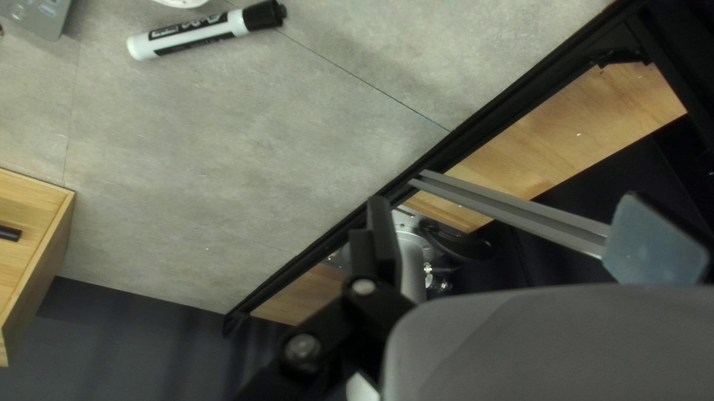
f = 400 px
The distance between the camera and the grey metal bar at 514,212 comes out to 12.5 in.
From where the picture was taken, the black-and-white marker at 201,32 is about 10.9 in away.
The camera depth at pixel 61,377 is 25.9 in.
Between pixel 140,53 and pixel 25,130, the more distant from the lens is pixel 25,130.
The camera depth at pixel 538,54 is 11.6 in.
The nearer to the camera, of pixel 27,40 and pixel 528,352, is pixel 528,352.
